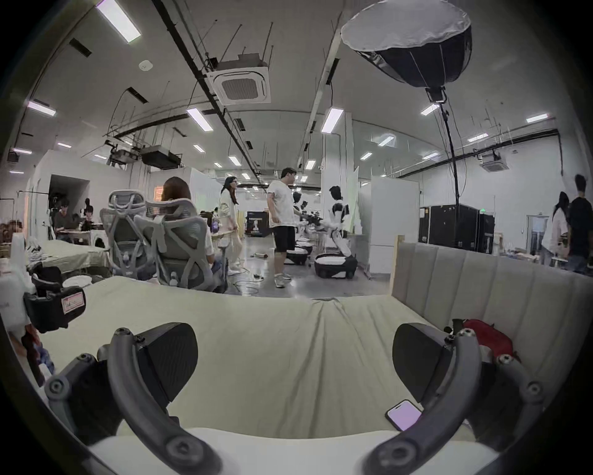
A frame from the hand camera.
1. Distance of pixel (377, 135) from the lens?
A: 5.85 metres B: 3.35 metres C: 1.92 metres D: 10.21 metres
A
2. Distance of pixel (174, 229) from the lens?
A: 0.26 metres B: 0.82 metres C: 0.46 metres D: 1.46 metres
B
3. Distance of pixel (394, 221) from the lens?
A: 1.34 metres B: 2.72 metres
B
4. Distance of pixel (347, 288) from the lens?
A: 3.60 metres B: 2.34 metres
B
